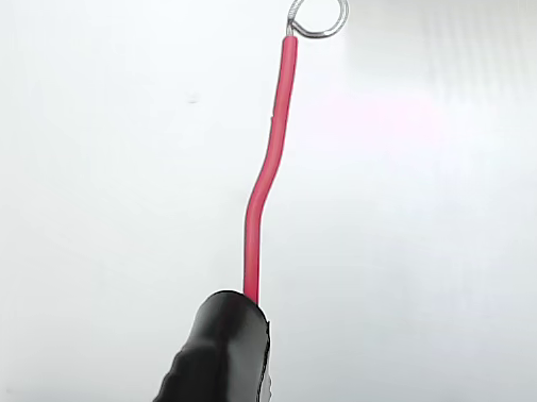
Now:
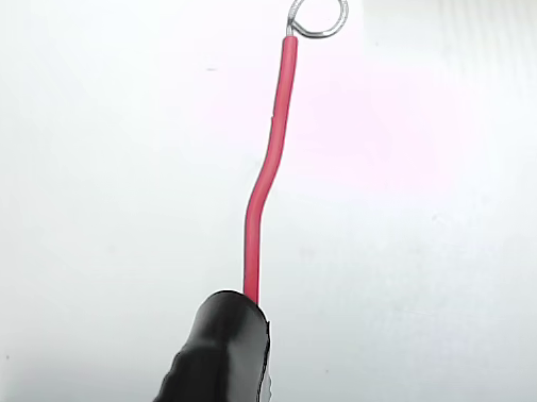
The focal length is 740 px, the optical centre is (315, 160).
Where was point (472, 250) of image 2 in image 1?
[454, 283]
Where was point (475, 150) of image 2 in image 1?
[459, 180]
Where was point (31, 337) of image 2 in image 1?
[29, 372]
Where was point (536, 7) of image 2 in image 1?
[525, 24]
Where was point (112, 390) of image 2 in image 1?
out of view
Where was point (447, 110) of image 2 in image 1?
[431, 138]
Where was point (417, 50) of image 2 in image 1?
[402, 75]
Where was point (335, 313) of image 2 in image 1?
[318, 348]
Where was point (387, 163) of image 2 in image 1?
[370, 195]
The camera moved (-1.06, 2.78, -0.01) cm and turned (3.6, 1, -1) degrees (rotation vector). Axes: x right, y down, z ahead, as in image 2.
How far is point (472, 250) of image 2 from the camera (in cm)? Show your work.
In image 1: (454, 283)
Lens distortion: small
Corrected for the turn = (454, 283) rotated by (-3.6, -1, 1) degrees = (440, 333)
Disparity in y = 333 - 250 = 83 px
Pixels from centre = 333 - 160 = 173 px
Depth = (focal length · move down - pixels from centre · move ahead) / disparity = (740 · 2.78 - 173 · (-0.01)) / 83 = (2057.2 - (-1.73)) / 83 = 2058.93 / 83 = 24.8 cm
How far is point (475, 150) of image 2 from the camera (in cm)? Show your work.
In image 1: (459, 180)
Lens distortion: small
Corrected for the turn = (459, 180) rotated by (-3.6, -1, 1) degrees = (445, 229)
Disparity in y = 229 - 150 = 79 px
Pixels from centre = 229 - 160 = 69 px
Depth = (focal length · move down - pixels from centre · move ahead) / disparity = (740 · 2.78 - 69 · (-0.01)) / 79 = (2057.2 - (-0.69)) / 79 = 2057.89 / 79 = 26.0 cm
